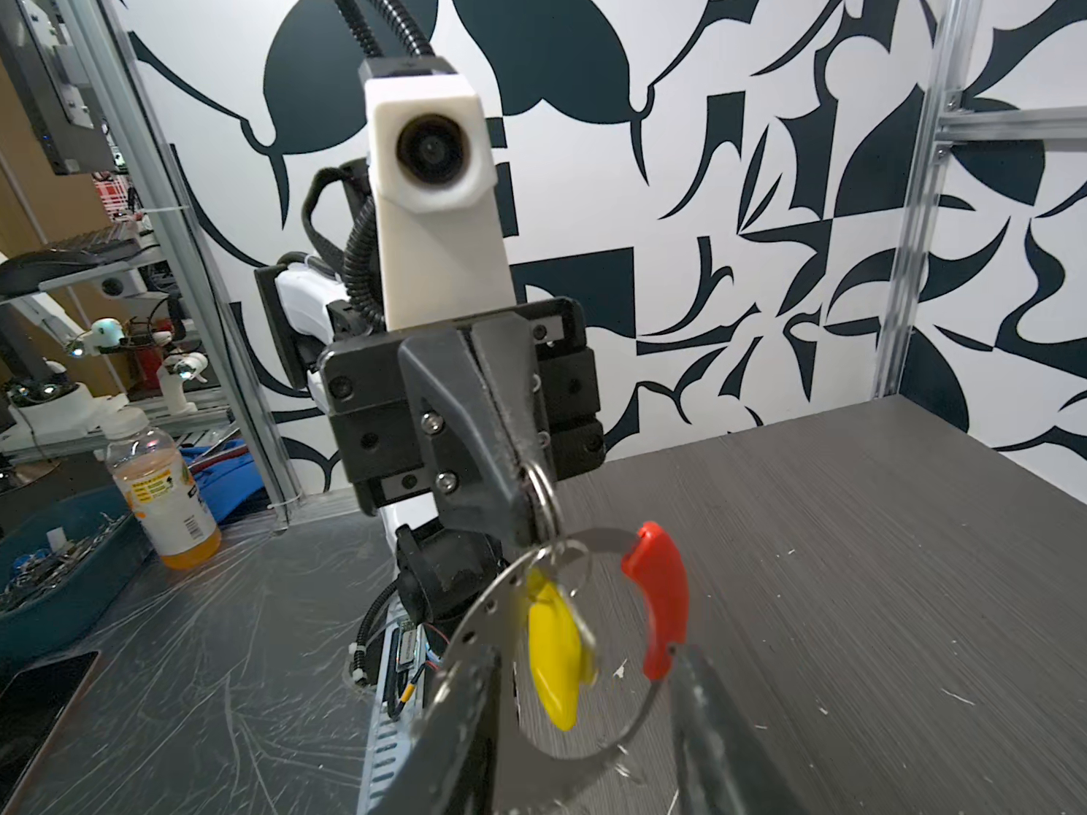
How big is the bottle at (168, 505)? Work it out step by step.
Real size ≈ 20.2 cm
Opposite edges: (116, 412), (201, 562)
Size in the image = √((201 - 116)² + (562 - 412)²) = 172 px
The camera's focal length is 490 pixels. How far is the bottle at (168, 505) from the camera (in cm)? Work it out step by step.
Depth = focal length × real size / size in the image = 490 × 20.2 / 172 = 57.5 cm
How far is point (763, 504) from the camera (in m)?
0.650
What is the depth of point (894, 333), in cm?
86.1
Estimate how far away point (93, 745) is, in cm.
44.6
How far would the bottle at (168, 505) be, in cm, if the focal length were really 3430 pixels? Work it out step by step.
Depth = focal length × real size / size in the image = 3430 × 20.2 / 172 = 402.8 cm
